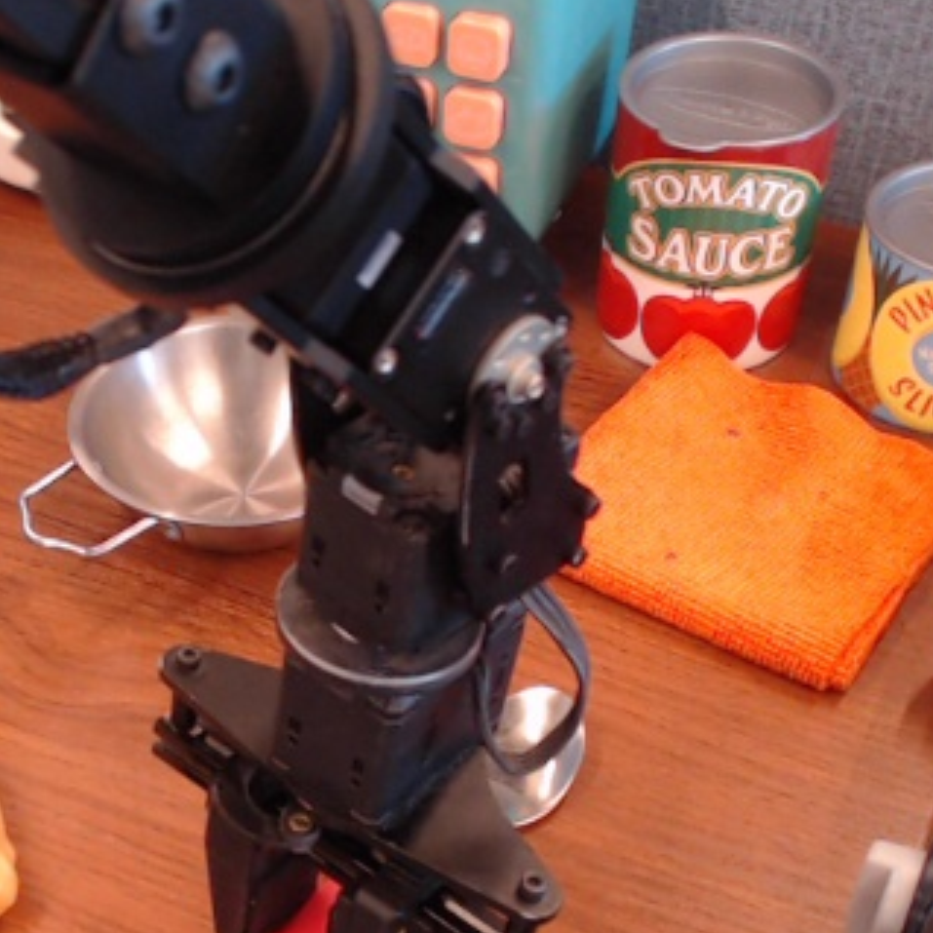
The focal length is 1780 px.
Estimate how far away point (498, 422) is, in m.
0.281
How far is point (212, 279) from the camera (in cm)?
21.8
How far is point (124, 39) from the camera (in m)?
0.184
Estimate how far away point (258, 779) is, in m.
0.381
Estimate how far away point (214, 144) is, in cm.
20.3
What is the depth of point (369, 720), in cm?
33.8
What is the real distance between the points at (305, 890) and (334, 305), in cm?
20.1
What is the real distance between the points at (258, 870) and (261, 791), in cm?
2.1
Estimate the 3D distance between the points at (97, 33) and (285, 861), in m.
0.242
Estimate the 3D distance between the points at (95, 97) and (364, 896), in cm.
21.4
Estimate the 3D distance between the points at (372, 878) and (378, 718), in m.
0.050
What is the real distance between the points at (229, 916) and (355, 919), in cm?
4.4
